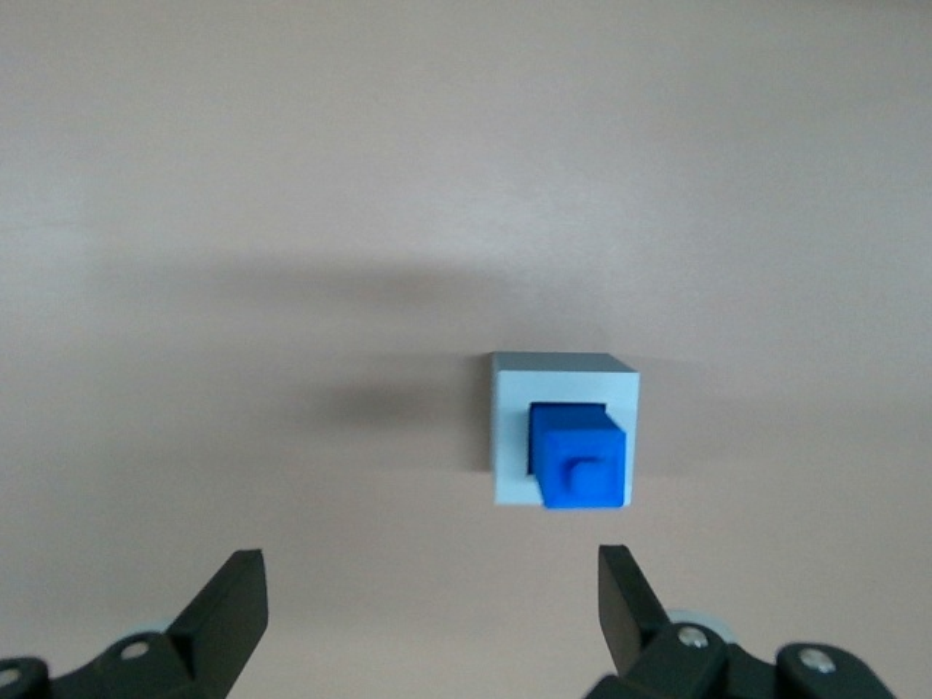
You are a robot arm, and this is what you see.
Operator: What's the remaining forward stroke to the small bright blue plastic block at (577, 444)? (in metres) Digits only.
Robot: 0.155
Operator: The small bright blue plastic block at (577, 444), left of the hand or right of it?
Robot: right
